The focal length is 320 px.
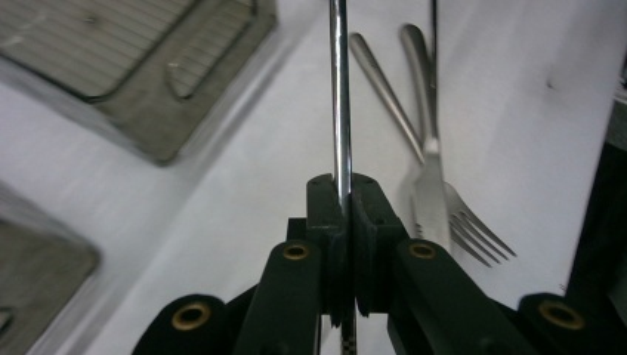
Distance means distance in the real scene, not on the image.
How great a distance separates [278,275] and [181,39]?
0.145 meters

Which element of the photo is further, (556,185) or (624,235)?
(624,235)

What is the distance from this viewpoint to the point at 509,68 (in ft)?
0.807

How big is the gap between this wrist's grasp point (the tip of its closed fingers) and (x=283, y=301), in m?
0.060

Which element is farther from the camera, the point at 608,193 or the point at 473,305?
the point at 608,193

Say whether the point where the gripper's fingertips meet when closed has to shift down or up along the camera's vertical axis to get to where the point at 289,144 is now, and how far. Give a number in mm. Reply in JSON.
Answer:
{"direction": "up", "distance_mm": 30}

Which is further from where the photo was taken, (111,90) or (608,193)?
(608,193)

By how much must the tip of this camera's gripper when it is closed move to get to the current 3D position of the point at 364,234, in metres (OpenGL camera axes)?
(0.003, -0.007, 0.033)

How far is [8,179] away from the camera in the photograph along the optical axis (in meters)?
0.203

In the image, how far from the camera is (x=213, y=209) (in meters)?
0.200

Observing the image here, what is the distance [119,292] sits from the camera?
181mm

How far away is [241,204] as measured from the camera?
202mm

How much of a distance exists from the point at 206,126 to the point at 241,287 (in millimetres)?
110

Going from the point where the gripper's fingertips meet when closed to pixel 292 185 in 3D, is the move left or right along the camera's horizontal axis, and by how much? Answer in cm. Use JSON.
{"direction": "left", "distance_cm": 2.3}

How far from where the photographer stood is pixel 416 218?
7.82 inches

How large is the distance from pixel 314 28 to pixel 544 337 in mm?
252

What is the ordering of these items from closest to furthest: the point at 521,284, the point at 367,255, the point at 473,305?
the point at 473,305, the point at 367,255, the point at 521,284

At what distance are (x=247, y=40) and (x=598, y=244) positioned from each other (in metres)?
0.319

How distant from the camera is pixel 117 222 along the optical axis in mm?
195

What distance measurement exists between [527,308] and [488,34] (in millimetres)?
265

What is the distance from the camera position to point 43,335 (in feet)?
0.558

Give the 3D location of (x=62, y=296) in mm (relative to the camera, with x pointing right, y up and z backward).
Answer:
(-133, -63, -168)

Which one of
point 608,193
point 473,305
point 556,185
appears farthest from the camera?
point 608,193

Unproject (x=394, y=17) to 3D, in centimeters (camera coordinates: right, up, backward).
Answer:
(6.6, 13.2, -26.2)

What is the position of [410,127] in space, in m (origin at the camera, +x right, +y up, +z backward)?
(0.067, 0.034, -0.221)

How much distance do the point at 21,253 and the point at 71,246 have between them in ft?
0.114

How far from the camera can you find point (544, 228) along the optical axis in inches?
7.89
